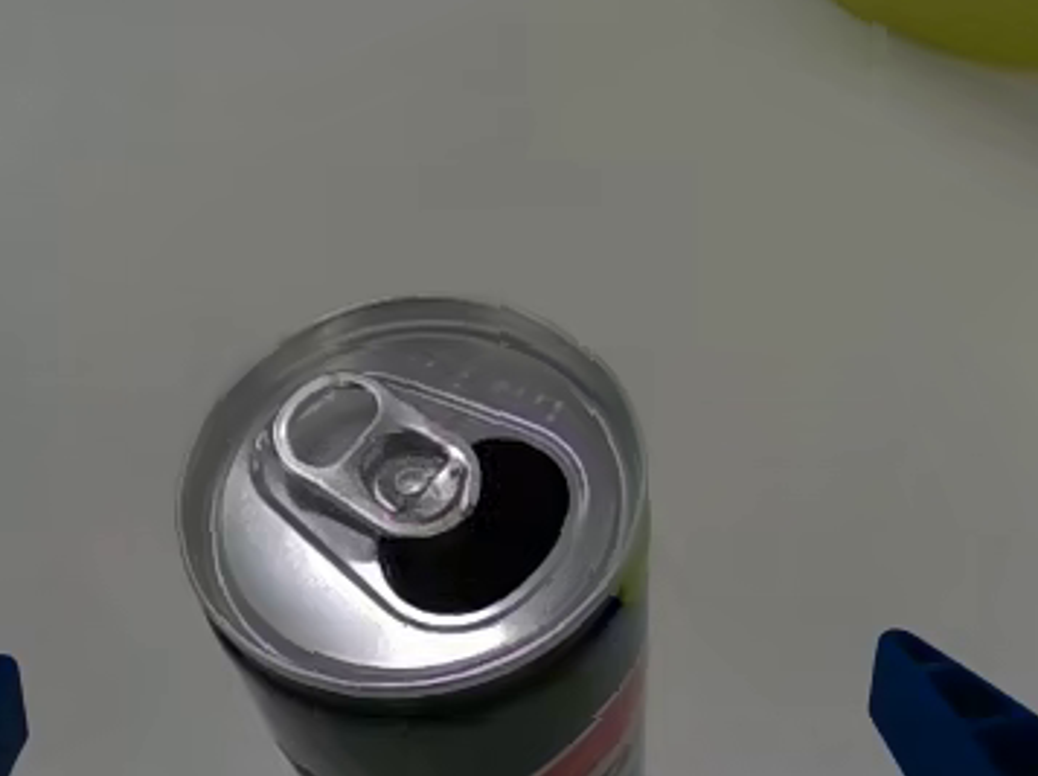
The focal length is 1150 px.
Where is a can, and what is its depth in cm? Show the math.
Location: (437, 574)
Opposite edges: (213, 626), (644, 626)
Apparent span = 644 − 213 = 431 px
Actual span ≈ 4.7 cm
Distance from the camera = focal length × actual span / apparent span = 1150 × 4.7 / 431 = 12.5 cm
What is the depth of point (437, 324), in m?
0.14
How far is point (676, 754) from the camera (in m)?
0.20
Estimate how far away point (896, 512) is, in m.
0.23
